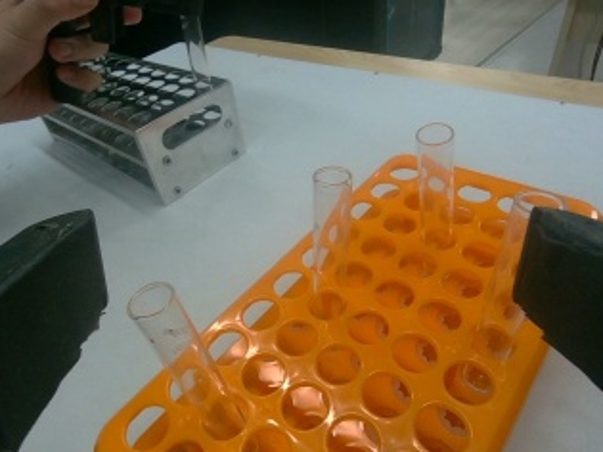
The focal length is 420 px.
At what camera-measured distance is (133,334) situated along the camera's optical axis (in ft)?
0.848

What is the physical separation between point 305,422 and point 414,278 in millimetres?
84

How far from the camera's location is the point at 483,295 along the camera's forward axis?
0.626 ft

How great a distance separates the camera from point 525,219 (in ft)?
0.415

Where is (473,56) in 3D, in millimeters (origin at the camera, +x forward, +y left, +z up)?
(2186, -886, 875)

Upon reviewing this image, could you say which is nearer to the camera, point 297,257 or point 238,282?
point 297,257

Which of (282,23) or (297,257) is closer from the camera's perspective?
(297,257)

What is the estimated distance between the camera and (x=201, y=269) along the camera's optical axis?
29.5 cm

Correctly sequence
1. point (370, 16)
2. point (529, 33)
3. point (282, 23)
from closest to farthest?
point (282, 23)
point (370, 16)
point (529, 33)

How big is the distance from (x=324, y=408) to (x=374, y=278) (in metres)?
0.067

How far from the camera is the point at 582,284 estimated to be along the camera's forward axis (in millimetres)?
73

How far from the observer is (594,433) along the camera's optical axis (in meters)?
0.191

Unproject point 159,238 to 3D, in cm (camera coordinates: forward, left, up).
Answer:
(32.6, 11.3, -1.0)

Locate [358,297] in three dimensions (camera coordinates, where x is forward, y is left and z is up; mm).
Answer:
(198, -27, -34)

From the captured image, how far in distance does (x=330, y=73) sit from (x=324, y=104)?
0.280 ft

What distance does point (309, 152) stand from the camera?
395mm

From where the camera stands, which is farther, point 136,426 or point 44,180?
point 44,180

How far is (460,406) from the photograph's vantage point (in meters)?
0.154

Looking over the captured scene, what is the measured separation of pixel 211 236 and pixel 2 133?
0.401m

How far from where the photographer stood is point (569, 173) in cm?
32.4

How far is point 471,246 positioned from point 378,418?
10.3 cm

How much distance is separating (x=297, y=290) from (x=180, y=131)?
0.206 metres

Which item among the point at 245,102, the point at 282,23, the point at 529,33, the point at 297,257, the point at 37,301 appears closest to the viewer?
the point at 37,301
